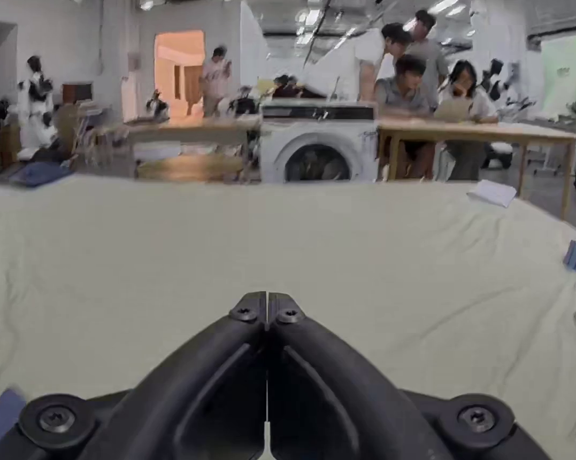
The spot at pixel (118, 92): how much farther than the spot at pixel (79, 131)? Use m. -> 1.21 metres
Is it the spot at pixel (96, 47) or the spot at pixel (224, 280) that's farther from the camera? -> the spot at pixel (96, 47)
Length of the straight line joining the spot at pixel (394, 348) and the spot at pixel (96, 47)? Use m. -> 6.86 metres
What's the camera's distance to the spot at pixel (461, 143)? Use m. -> 2.09 metres
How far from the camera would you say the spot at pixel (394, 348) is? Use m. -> 0.36 metres
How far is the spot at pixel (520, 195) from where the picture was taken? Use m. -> 2.27 metres
